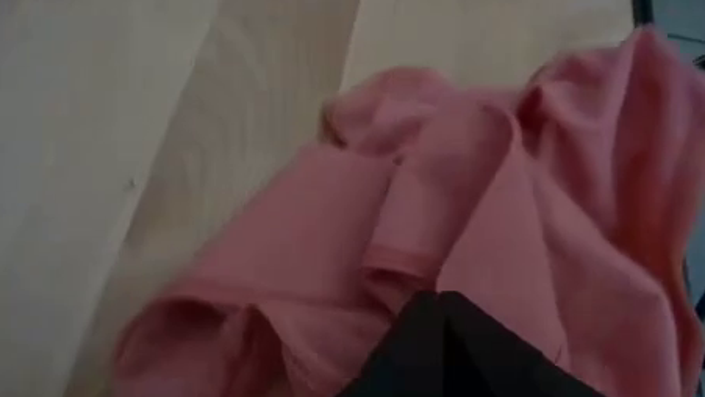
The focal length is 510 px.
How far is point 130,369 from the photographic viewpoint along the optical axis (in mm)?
113

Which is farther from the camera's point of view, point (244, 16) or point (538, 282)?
point (244, 16)

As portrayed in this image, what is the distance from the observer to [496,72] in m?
0.211

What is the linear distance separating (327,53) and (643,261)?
0.386 feet

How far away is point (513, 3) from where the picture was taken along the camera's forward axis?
9.35 inches

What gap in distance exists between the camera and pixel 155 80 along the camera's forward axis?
5.70 inches

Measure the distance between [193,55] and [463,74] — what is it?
10.3 cm

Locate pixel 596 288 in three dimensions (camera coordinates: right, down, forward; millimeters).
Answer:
(61, 22, 121)

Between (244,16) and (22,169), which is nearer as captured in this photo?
(22,169)

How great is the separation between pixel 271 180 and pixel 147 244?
37 mm

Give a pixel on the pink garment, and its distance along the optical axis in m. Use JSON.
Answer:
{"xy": [430, 260], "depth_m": 0.124}

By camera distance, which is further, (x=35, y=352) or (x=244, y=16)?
(x=244, y=16)

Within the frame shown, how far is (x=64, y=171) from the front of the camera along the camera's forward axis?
0.125m

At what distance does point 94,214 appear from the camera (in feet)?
0.406

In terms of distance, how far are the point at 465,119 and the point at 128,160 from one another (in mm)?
89

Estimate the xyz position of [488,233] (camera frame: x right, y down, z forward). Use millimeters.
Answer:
(33, 9, 120)

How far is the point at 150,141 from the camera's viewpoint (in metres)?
0.137

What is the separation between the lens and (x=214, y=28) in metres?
0.160
